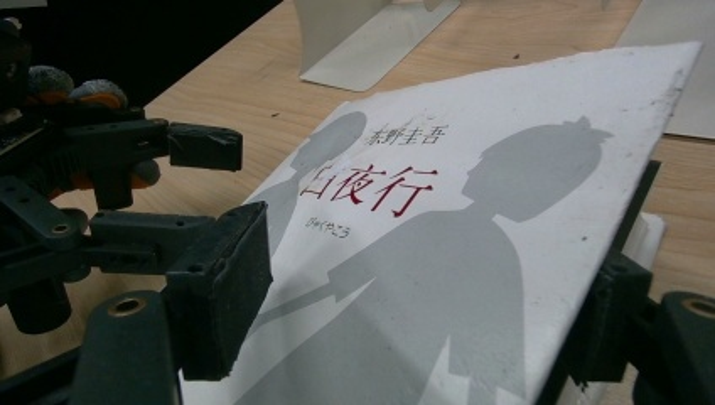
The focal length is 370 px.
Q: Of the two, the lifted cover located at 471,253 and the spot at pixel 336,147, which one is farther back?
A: The spot at pixel 336,147.
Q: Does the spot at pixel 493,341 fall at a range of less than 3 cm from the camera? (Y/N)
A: N.
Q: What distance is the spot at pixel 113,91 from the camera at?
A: 19.6 cm.
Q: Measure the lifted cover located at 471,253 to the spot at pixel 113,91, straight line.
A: 20.8 cm.
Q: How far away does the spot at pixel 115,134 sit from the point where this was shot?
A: 17.7 cm.
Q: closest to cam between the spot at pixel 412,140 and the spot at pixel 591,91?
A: The spot at pixel 591,91.
